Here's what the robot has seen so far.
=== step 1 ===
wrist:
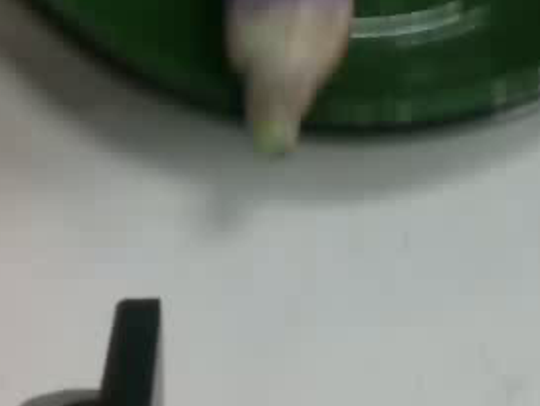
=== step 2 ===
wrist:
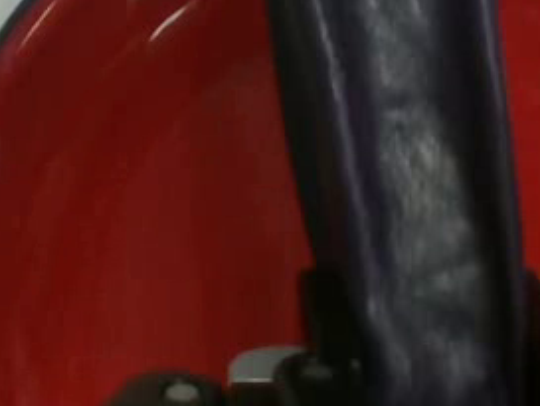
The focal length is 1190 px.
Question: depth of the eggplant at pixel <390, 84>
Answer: about 16.3 centimetres

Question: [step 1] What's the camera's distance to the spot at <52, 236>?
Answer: about 30.9 centimetres

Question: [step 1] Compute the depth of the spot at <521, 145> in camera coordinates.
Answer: about 31.2 centimetres

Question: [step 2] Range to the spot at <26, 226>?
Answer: about 27.1 centimetres

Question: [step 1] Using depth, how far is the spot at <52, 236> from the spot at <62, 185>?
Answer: about 1.4 centimetres

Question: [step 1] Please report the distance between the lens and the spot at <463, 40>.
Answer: about 30.0 centimetres

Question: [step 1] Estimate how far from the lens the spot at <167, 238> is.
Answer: about 30.9 centimetres

